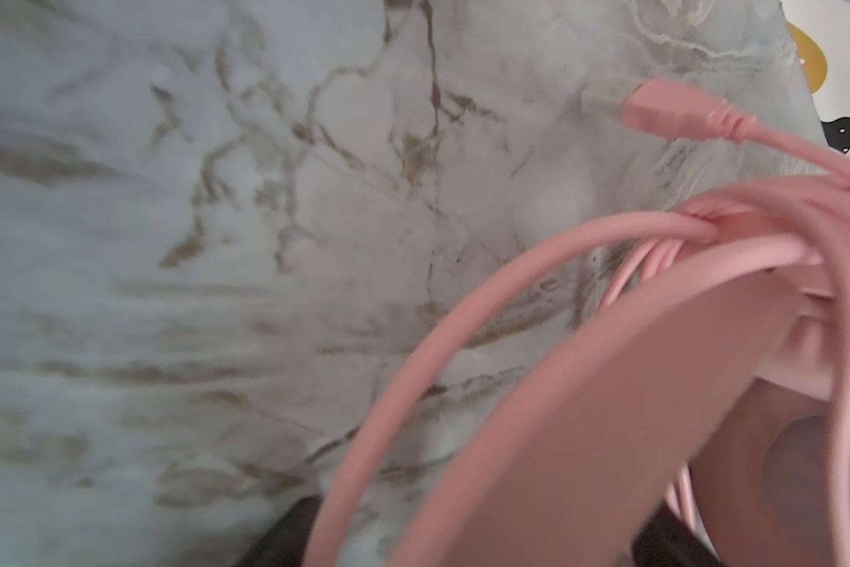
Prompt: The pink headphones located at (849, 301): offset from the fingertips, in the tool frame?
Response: Right: 7.1 centimetres, then up: 5.1 centimetres, then forward: 0.6 centimetres

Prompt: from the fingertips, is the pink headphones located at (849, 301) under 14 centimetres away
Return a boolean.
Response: True

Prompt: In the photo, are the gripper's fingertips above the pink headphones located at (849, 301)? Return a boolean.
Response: False

